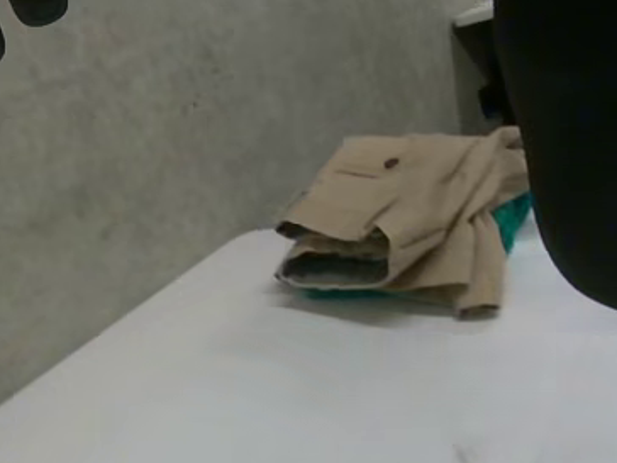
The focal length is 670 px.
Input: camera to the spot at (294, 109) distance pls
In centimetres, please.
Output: 115.7cm
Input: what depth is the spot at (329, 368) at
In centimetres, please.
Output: 56.9cm
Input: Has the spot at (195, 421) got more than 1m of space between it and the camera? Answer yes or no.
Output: no
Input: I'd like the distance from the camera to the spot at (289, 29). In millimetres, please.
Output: 1158mm
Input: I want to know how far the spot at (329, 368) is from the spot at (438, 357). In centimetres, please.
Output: 9.0cm
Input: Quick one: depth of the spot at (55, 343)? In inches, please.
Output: 29.7in
